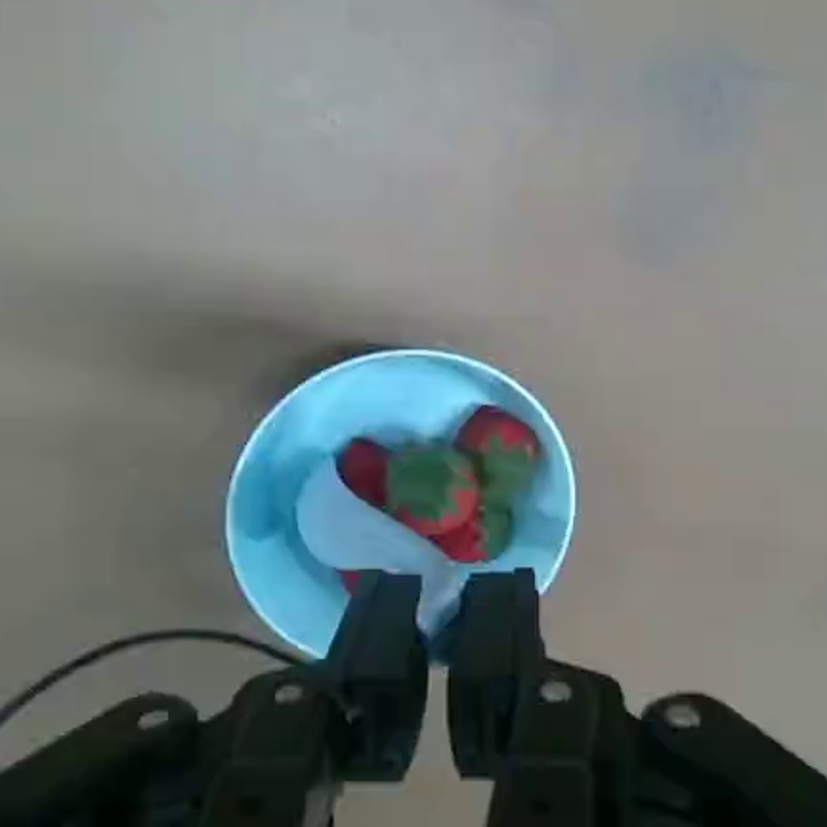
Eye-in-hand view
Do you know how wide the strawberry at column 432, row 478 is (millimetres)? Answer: 32 mm
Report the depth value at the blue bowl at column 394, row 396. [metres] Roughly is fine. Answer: 0.28 m
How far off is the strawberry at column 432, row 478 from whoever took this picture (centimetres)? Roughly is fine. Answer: 26 cm
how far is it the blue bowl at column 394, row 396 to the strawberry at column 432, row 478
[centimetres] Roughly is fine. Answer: 4 cm
